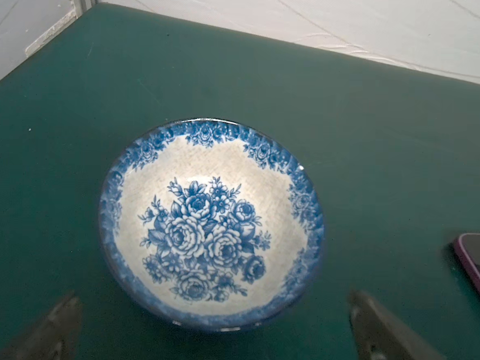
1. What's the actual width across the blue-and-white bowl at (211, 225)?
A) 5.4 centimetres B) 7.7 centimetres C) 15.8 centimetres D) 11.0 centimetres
D) 11.0 centimetres
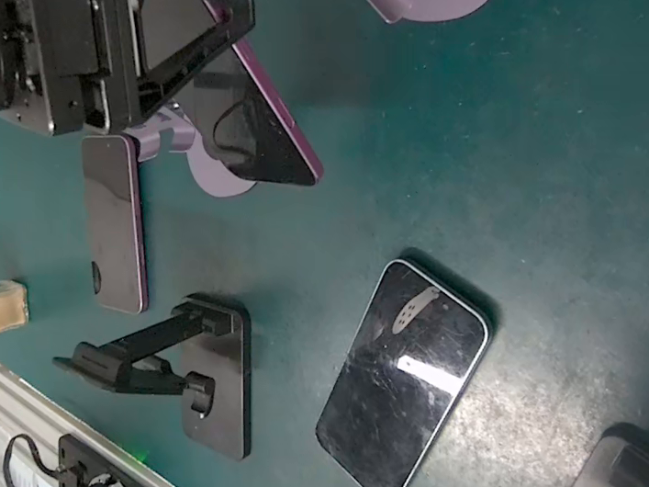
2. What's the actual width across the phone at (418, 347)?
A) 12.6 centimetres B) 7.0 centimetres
B) 7.0 centimetres
